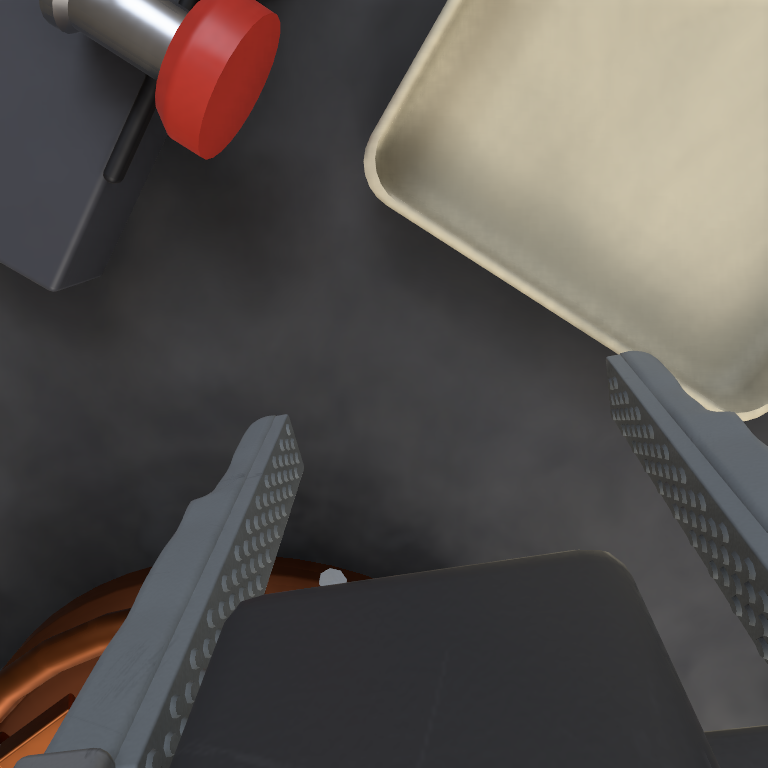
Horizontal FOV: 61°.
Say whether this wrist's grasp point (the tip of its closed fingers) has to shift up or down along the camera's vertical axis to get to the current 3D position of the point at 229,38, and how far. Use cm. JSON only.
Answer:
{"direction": "up", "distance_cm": 7.5}

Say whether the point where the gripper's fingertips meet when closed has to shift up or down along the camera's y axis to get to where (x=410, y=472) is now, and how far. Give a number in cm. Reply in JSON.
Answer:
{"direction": "down", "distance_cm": 2.1}

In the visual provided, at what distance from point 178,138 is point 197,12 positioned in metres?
0.025

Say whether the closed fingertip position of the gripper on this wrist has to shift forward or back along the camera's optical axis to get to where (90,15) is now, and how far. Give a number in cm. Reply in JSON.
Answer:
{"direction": "back", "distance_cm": 3.5}

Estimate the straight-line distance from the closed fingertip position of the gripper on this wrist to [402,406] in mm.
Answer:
38

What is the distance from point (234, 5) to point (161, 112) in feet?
0.084

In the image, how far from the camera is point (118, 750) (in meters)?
0.081

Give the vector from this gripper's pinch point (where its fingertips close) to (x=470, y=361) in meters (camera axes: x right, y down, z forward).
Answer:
(0.010, -0.015, 0.031)

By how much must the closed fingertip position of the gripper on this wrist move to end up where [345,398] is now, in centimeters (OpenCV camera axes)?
(-2.9, -0.3, 3.7)

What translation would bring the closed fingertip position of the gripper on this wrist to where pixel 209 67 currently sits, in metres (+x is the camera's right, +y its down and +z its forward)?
(-0.050, -0.069, -0.042)

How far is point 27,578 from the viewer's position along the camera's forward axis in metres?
0.232

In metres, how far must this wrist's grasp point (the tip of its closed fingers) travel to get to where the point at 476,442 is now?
0.043

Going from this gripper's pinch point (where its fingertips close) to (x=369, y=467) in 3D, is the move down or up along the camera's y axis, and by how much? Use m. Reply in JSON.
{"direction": "down", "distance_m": 0.019}

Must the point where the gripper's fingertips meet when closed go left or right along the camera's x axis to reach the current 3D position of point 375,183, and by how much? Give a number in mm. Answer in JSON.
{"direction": "left", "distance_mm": 19}

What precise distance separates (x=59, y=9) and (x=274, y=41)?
1.72 inches

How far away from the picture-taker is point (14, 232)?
0.540ft

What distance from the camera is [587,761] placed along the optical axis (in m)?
0.033

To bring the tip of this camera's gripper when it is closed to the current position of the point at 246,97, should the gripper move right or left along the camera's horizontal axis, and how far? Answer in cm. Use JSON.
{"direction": "left", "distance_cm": 4.8}

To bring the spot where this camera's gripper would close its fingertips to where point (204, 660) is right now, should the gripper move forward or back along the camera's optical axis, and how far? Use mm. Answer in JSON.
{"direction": "back", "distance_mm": 68}

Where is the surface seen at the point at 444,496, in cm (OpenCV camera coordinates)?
(2.0, 3.7, 21.3)
